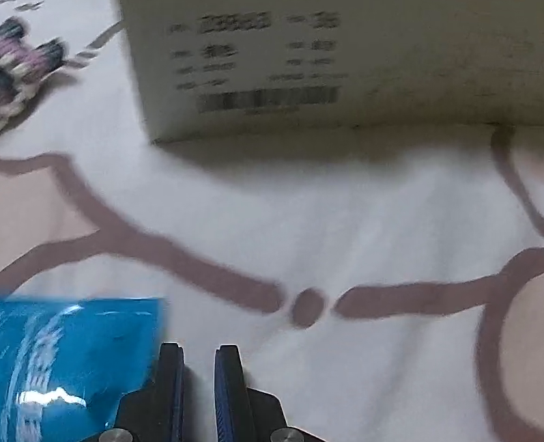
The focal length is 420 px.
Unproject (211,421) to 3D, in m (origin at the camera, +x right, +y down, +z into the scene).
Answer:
(-0.015, 0.054, 0.104)

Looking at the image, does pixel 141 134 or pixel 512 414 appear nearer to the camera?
pixel 512 414

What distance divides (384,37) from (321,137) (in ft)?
0.177

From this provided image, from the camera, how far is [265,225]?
15.2 cm

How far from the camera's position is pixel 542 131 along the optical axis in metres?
0.203

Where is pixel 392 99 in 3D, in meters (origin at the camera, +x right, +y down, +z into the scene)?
(0.059, -0.058, 0.191)

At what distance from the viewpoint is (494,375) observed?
11.2cm

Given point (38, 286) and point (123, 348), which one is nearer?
point (123, 348)

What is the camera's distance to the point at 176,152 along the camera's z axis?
0.584 feet

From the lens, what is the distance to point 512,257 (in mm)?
143

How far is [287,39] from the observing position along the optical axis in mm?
159

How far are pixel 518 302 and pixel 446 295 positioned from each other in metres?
0.030

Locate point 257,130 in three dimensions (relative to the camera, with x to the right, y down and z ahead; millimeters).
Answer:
(-6, -41, 190)

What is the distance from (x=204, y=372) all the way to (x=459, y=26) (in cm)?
17.4

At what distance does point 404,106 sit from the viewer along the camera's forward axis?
0.194 m

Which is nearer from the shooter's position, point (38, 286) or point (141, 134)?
point (38, 286)

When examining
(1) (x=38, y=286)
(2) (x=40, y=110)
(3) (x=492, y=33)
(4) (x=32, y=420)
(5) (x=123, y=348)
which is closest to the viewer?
(4) (x=32, y=420)

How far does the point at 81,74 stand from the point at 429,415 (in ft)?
0.803

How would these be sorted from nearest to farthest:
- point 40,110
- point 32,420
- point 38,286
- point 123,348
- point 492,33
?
point 32,420
point 123,348
point 38,286
point 492,33
point 40,110

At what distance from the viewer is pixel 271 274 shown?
0.138 metres

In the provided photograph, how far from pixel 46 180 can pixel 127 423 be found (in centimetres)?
12.6

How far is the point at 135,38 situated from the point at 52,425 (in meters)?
0.137

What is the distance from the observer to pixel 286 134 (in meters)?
0.189
